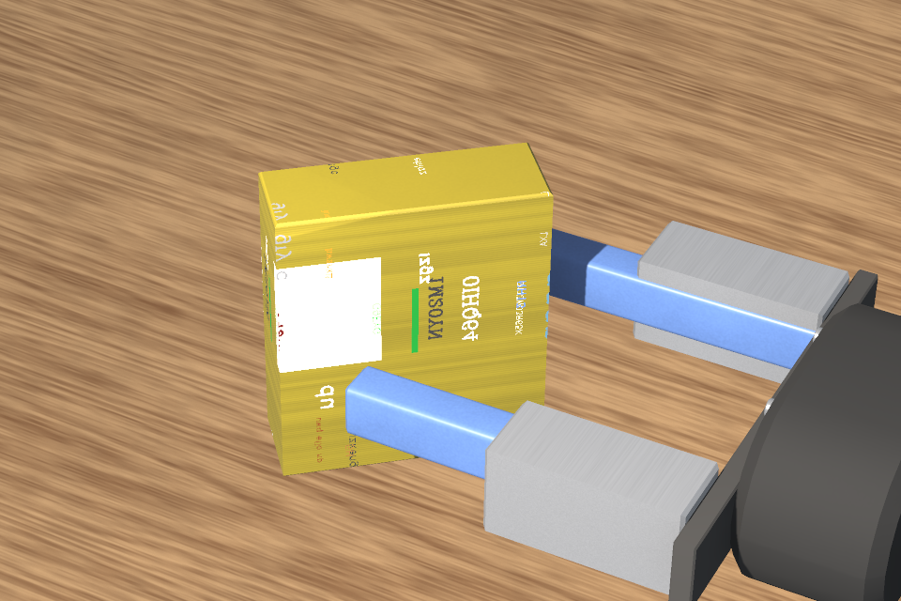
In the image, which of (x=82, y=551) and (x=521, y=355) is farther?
(x=82, y=551)

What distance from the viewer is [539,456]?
0.622 m

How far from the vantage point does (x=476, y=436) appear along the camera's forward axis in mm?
639

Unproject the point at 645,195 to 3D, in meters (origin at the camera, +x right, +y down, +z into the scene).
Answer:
(0.170, -0.091, 2.193)

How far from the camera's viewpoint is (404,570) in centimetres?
197.0

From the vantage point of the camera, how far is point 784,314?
0.678 m

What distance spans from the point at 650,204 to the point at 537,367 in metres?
1.500

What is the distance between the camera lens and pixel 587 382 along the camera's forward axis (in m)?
2.075

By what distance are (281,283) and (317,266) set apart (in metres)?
0.011

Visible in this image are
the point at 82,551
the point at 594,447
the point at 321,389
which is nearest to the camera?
the point at 594,447

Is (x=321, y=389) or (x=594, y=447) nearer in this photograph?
(x=594, y=447)

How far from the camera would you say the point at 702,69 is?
7.486ft

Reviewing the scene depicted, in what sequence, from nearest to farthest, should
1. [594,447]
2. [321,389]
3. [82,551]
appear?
1. [594,447]
2. [321,389]
3. [82,551]

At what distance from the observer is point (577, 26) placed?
2316 mm

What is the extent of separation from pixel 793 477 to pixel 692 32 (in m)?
1.730

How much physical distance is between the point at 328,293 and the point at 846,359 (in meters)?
0.137

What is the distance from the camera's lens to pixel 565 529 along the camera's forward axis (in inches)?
24.63

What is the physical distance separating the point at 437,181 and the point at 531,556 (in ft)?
4.357

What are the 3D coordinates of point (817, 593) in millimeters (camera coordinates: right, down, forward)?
(91, 72, 620)

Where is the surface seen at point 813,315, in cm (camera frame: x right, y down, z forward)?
(9.7, 0.4, 67.3)

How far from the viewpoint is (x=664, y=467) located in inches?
24.39

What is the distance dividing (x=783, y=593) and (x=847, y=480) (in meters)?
1.367
